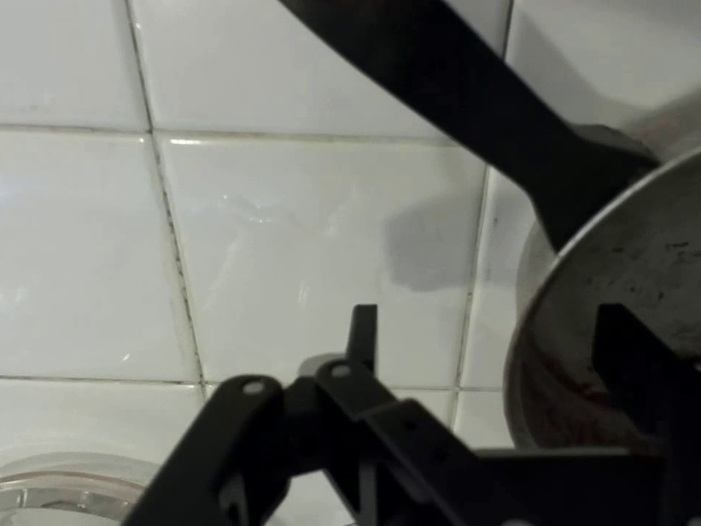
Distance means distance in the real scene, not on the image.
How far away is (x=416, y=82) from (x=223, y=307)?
13.4 centimetres

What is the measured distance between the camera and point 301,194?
19.0 cm

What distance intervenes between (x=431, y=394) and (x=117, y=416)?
0.475ft

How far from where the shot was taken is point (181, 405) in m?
0.249

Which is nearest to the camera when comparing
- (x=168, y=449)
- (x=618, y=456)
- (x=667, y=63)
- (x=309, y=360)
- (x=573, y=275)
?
(x=618, y=456)

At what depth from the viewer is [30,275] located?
0.215 m

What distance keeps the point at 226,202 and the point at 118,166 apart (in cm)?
3.7

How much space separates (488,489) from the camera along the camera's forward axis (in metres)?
0.075

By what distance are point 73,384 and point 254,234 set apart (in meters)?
0.117

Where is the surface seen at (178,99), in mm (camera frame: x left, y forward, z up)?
(54, 175, 52)

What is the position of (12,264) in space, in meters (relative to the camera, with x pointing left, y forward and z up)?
(0.127, 0.212, -0.001)

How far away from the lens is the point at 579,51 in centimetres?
15.8

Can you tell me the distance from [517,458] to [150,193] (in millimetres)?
153

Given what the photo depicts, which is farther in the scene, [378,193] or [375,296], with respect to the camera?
[375,296]

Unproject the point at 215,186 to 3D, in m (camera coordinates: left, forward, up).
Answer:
(0.047, 0.190, 0.026)

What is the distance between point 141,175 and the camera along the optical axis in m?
0.189

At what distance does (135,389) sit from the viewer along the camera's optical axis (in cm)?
24.5

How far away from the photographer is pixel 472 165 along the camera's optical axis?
180 mm

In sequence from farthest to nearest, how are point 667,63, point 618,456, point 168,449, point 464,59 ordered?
point 168,449 > point 667,63 > point 464,59 > point 618,456

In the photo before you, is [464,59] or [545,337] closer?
[464,59]

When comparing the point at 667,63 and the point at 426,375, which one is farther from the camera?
the point at 426,375

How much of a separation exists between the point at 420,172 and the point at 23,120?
0.130 meters

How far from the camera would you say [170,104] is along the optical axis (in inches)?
6.91
